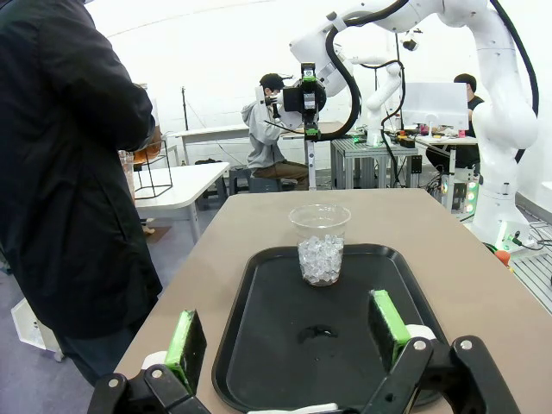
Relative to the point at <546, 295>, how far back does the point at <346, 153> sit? It's 1.87 meters deeper.
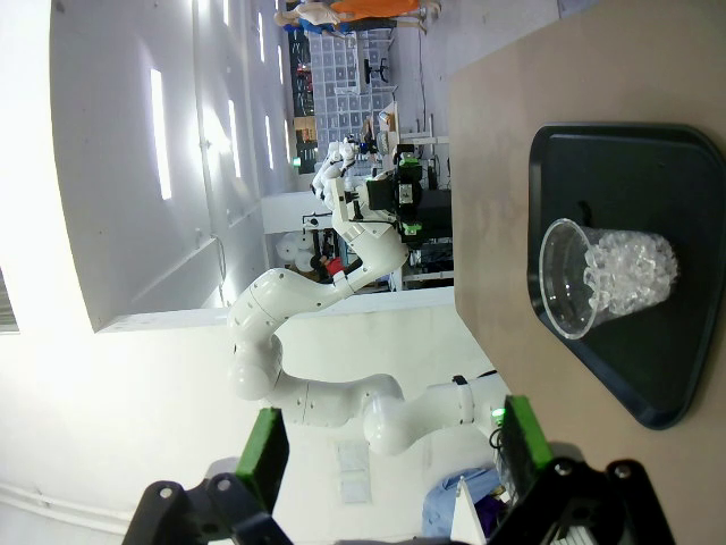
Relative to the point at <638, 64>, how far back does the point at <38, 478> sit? It's 1.23 meters deeper.
